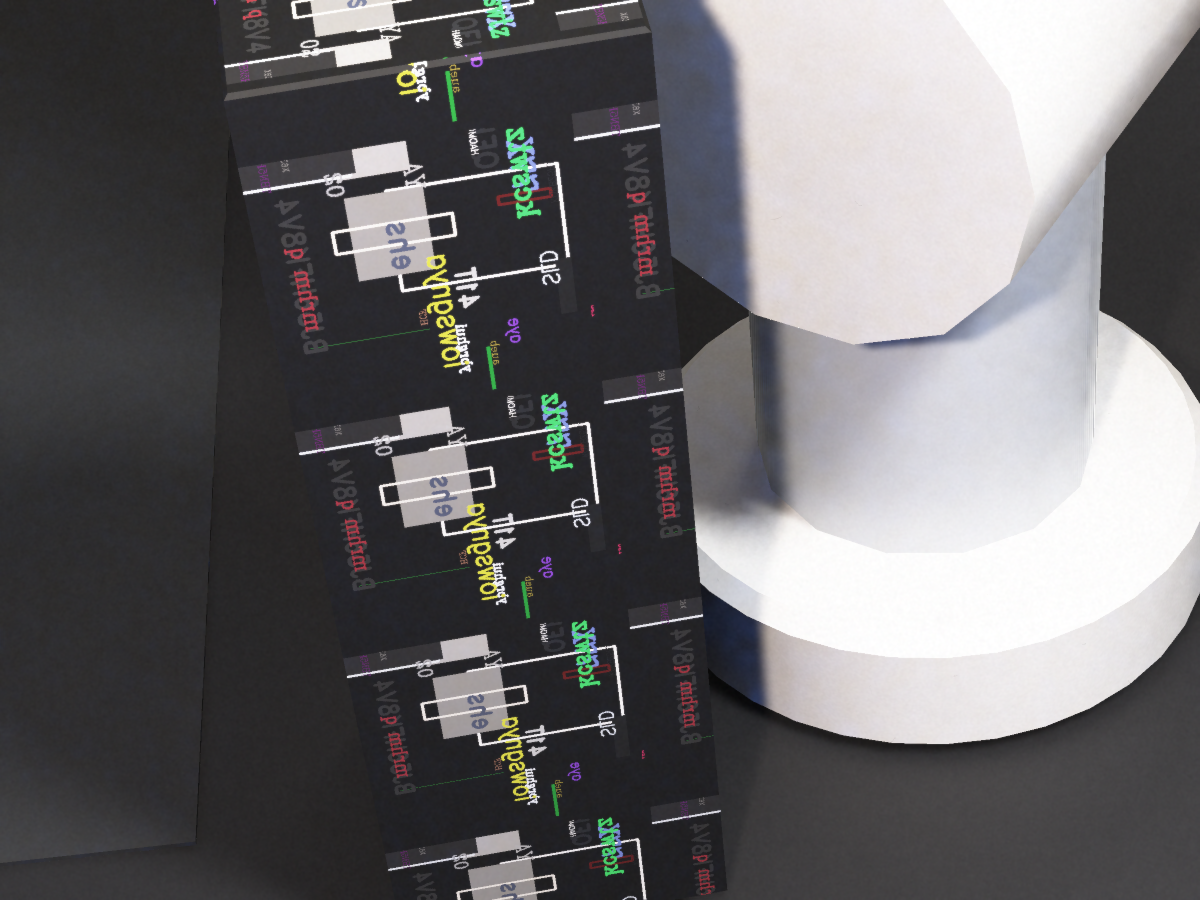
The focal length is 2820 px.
| measured depth of the surface at [497, 450] (inches) | 19.5 |
| measured depth of the surface at [1185, 809] (inches) | 23.4 |
| measured depth of the surface at [49, 178] (inches) | 31.2 |
